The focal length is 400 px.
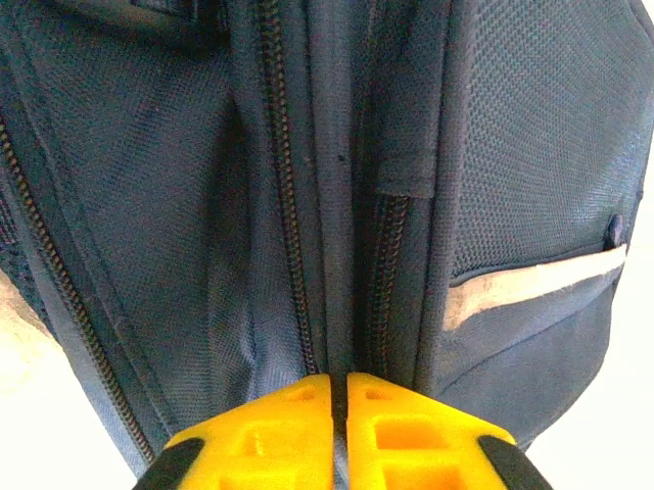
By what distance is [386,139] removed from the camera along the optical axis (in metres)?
0.083

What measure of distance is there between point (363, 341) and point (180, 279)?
53 millimetres

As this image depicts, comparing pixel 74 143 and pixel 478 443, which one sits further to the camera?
pixel 74 143

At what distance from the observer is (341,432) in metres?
0.084

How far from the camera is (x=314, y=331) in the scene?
0.095m

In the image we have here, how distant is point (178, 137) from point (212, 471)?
0.251ft

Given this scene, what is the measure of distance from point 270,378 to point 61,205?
6.9 cm

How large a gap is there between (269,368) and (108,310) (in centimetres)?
4.5

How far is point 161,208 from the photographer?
0.339ft

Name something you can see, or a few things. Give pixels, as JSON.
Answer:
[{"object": "backpack", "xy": [531, 153]}]

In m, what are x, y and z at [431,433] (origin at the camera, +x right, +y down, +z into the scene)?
(0.018, 0.032, 0.067)

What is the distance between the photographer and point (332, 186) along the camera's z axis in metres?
0.080

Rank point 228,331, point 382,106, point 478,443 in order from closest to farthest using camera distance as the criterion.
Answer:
point 478,443 < point 382,106 < point 228,331

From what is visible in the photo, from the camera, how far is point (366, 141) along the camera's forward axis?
0.087m

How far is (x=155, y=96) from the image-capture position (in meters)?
0.097

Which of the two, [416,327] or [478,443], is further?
[416,327]

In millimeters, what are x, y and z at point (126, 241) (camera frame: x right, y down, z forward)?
(-51, -1, 103)

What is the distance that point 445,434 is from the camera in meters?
0.064
